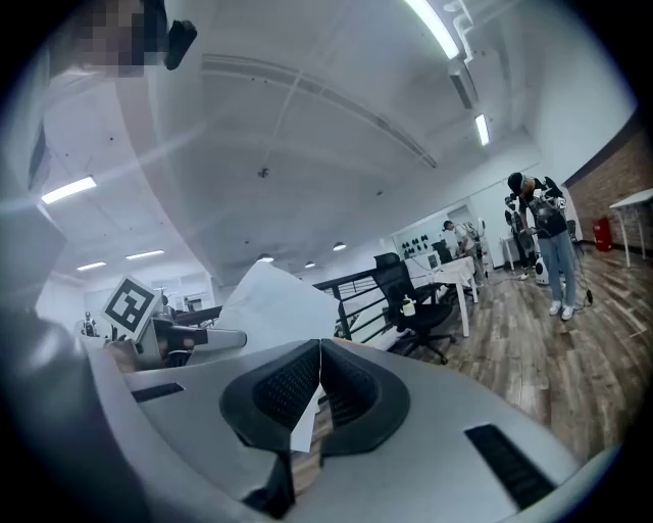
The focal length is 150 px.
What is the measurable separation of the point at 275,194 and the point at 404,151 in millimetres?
3330

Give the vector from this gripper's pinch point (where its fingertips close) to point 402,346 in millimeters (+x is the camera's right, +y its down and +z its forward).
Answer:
(922, 920, 1438)

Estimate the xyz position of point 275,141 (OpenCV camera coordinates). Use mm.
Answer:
(-799, -2049, 2164)

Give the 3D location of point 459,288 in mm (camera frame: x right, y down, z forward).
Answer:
(1400, 267, 1274)

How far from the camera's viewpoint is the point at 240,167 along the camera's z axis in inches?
91.62

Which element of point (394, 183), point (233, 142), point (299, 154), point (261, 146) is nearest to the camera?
point (233, 142)

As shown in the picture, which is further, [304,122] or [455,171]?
[455,171]

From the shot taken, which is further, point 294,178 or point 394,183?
point 394,183

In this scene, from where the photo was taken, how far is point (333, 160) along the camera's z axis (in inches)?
116.52

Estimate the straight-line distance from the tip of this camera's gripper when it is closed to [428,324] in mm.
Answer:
1440

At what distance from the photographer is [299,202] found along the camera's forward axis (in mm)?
3852

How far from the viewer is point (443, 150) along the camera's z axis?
9.807 ft

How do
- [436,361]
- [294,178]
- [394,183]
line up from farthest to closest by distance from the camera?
[394,183] → [294,178] → [436,361]

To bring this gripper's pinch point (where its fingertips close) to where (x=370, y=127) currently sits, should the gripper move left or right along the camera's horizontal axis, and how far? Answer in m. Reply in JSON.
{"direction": "right", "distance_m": 0.919}

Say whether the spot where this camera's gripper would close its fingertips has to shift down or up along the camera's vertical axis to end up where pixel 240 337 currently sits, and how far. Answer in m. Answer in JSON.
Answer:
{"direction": "down", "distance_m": 0.059}

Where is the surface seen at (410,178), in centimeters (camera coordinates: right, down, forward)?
(284.4, -274.6, 427.9)

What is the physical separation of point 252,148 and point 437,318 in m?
3.38

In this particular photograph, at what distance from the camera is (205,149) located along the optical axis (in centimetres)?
173.6

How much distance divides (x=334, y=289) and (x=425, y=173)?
16.395ft

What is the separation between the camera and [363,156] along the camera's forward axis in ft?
10.01

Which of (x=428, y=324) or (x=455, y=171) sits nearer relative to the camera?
(x=428, y=324)

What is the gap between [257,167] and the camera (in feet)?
8.14

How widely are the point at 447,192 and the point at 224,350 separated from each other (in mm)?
5646

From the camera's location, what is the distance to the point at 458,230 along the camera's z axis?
2.55m

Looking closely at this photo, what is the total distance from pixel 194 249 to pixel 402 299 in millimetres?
3382

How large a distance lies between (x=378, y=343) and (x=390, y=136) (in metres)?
3.70

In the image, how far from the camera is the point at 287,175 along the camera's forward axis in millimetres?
2925
